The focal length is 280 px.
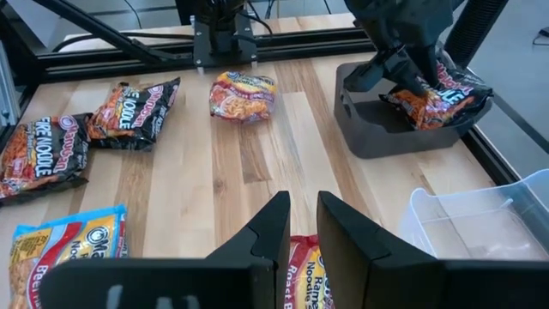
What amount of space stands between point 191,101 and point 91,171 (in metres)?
0.195

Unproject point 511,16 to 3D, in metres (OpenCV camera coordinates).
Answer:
(2.123, -1.279, 2.506)

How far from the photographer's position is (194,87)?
52.9 cm

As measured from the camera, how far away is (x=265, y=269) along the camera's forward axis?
0.044 m

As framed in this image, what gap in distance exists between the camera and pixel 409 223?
321 mm

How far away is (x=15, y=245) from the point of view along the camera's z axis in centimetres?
30.2

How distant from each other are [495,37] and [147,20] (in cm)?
286.3

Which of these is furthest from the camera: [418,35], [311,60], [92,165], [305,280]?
[311,60]

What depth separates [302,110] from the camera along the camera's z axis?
494 millimetres

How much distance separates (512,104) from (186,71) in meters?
2.136

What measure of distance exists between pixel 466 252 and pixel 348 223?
35.1cm

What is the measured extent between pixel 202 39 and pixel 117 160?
301 millimetres

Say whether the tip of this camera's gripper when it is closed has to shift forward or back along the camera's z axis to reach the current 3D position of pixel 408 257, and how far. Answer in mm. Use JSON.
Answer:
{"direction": "back", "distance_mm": 50}

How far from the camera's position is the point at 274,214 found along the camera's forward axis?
0.082 m

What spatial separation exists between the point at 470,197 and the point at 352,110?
7.38 inches

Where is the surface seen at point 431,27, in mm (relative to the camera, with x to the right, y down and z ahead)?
(178, -151, 320)

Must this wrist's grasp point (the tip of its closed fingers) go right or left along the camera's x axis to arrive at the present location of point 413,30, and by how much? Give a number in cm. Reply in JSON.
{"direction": "right", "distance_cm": 14.8}

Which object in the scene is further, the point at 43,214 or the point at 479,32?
the point at 479,32

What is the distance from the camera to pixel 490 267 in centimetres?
3.5

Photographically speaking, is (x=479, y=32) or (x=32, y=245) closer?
(x=32, y=245)

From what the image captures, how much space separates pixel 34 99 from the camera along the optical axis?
496 mm

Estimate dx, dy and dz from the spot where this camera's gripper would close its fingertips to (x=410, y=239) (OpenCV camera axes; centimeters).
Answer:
(14.6, 7.9, 21.8)

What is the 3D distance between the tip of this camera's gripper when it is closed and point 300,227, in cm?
25.6

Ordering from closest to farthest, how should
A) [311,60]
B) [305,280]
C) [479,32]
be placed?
[305,280], [311,60], [479,32]

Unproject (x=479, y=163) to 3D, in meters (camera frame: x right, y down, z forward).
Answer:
(0.309, 0.009, 0.424)

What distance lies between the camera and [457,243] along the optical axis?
34.6 cm
